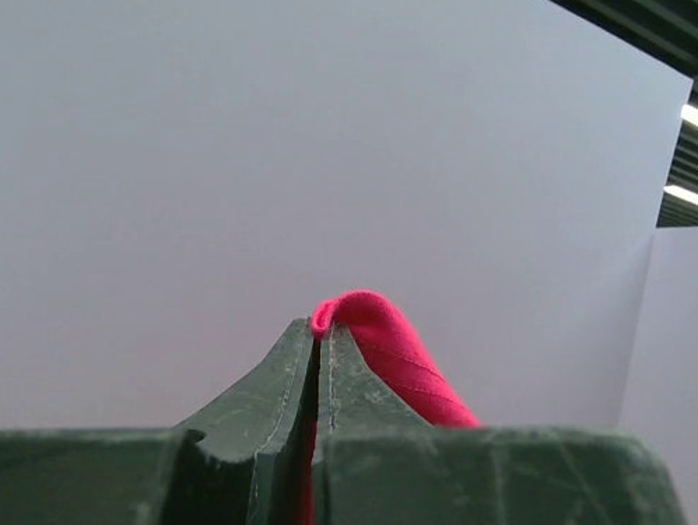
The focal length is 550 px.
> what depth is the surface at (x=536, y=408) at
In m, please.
0.887
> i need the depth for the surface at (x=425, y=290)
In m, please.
0.748
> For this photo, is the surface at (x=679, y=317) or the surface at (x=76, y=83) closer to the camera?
surface at (x=76, y=83)
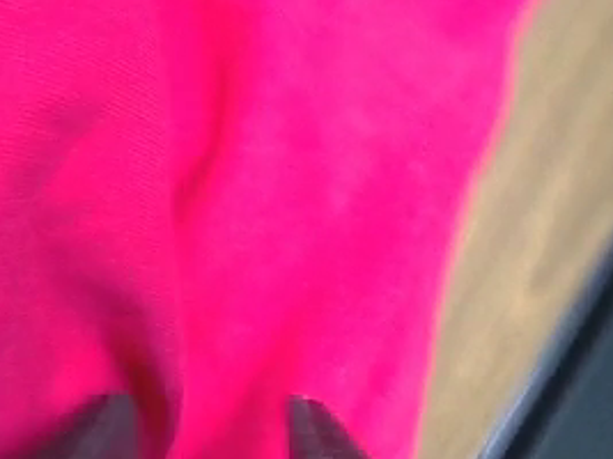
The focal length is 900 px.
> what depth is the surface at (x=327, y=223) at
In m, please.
0.187
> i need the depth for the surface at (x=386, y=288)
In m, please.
0.202
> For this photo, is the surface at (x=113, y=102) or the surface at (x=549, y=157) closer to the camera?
surface at (x=113, y=102)
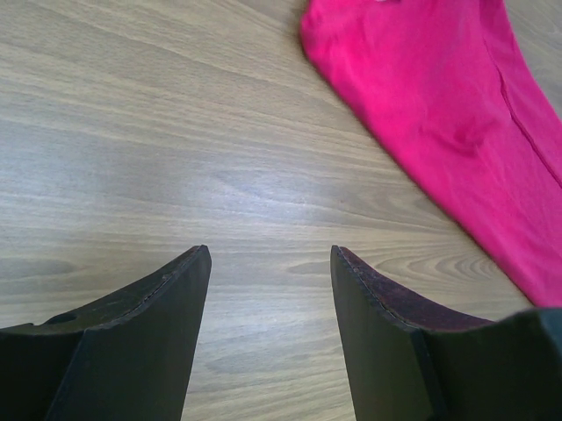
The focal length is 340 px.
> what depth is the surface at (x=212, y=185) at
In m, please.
0.245
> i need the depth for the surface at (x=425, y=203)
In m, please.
0.365
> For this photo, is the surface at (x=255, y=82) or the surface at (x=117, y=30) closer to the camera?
surface at (x=117, y=30)
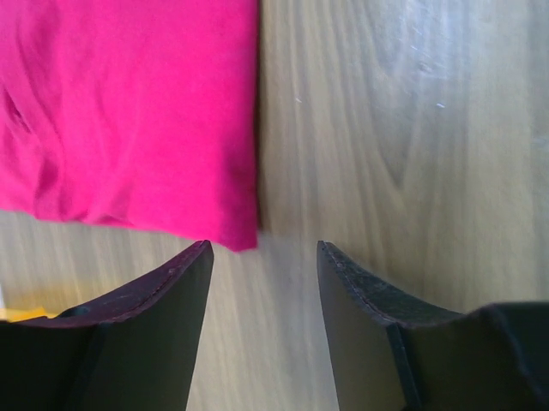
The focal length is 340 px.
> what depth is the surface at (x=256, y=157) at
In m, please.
0.172
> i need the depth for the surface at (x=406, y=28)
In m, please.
0.125
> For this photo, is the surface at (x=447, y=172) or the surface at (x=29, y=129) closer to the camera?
surface at (x=447, y=172)
